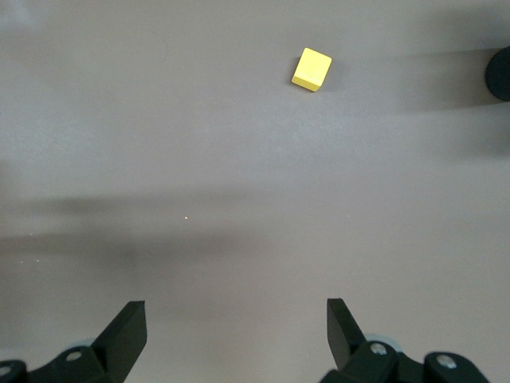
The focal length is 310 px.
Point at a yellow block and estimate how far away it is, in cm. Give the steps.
Pixel: (314, 64)
Endpoints: (304, 87), (319, 53)
Size in pixels = √((319 - 304)² + (87 - 53)²) = 37 px
True size ≈ 6.0 cm
Depth = focal length × true size / size in pixels = 310 × 6.0 / 37 = 50.3 cm
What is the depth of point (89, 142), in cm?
58.5
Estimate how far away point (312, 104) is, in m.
0.567
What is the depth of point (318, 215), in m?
0.591
